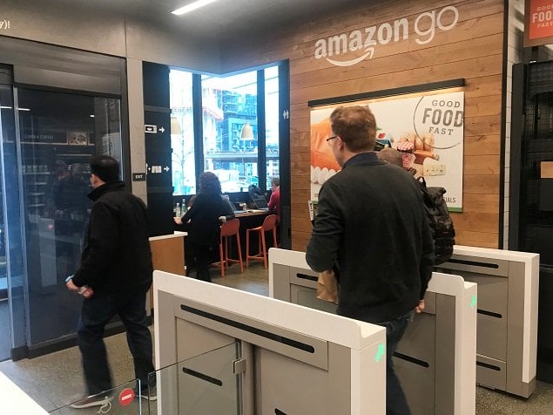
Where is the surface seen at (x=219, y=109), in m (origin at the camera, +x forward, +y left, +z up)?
(8.27, 1.01, 1.71)

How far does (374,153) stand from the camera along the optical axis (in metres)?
1.85

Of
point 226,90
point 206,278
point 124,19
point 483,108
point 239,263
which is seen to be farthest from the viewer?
point 226,90

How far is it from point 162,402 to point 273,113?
6.86 m

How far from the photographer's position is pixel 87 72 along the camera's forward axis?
13.3 feet

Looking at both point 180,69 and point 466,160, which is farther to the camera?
point 180,69

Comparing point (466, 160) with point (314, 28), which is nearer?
point (466, 160)

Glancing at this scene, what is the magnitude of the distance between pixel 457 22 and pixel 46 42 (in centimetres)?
317

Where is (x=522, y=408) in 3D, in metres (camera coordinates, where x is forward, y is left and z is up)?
(2.86, -1.49, -1.21)

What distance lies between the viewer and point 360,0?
3911mm

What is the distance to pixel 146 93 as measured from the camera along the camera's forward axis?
14.9 ft

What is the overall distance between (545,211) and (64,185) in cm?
370

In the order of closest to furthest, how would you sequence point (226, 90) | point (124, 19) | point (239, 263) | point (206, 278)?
point (124, 19) → point (206, 278) → point (239, 263) → point (226, 90)

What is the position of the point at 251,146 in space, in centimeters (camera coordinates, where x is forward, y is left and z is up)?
(856, 46, 111)

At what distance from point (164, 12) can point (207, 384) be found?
3550 mm

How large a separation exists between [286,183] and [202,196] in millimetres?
1141

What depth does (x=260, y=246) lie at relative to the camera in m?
7.46

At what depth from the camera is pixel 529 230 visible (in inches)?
128

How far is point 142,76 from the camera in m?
4.46

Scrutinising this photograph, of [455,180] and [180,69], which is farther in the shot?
[180,69]

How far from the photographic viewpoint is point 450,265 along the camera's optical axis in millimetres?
3085

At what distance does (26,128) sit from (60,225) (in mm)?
837

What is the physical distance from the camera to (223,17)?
442cm
